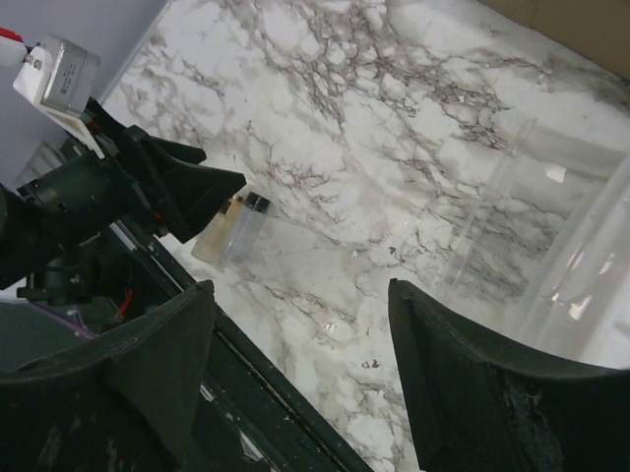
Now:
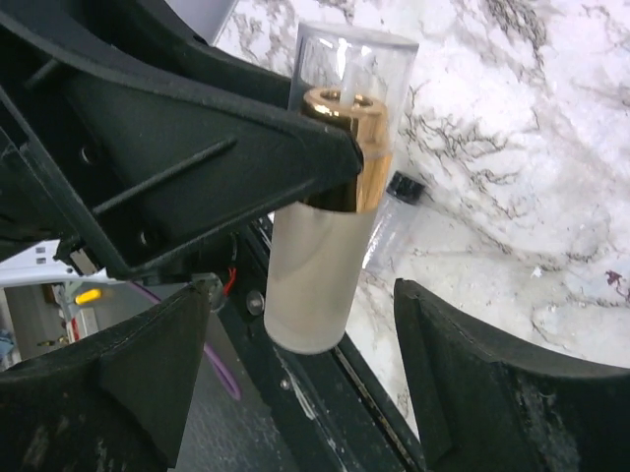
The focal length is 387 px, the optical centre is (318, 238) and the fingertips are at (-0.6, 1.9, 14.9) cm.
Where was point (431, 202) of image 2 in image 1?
[287, 217]
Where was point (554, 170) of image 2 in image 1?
[356, 192]
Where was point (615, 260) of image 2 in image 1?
[392, 239]
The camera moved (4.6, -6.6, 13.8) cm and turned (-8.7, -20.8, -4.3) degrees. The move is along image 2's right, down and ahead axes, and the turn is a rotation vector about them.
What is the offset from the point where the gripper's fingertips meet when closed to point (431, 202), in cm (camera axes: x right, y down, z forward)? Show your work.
Same point in image 1: (287, 217)
Lens distortion: small
Corrected for the turn = (287, 217) rotated by (8.7, 20.8, 4.3) degrees = (436, 158)
Parallax in y = 158 - 202 = -44 px
Pixels from centre = 158 - 238 = -80 px
Depth = (focal length · move down - pixels from centre · move ahead) / parallax = (387 · (-6.6) - (-80) · 13.8) / (-44) = (-2554.2 - (-1104)) / (-44) = -1450.2 / (-44) = 33.0 cm
Right of the camera = (x - centre x) · depth / focal length = (431 - 318) · 33.0 / 387 = 9.6 cm
Down from the camera = (y - centre y) · depth / focal length = (202 - 238) · 33.0 / 387 = -3.1 cm
From the fingertips = (right, down, depth) - fingertips = (9.6, -3.1, 33.0) - (-0.6, 1.9, 14.9) = (10.2, -5.0, 18.1) cm
Between the fingers? no
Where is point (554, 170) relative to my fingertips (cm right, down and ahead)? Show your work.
Same point in image 1: (356, 192)
Lens distortion: small
Corrected for the turn = (356, 192) rotated by (8.7, 20.8, 4.3) degrees = (521, 131)
Parallax in y = 131 - 170 = -39 px
Pixels from centre = 131 - 238 = -107 px
Depth = (focal length · move down - pixels from centre · move ahead) / parallax = (387 · (-6.6) - (-107) · 13.8) / (-39) = (-2554.2 - (-1476.6)) / (-39) = -1077.6 / (-39) = 27.6 cm
Right of the camera ≈ 17.1 cm
Down from the camera ≈ -4.9 cm
From the fingertips = (right, down, depth) - fingertips = (17.1, -4.9, 27.6) - (-0.6, 1.9, 14.9) = (17.7, -6.8, 12.7) cm
Between the fingers? no
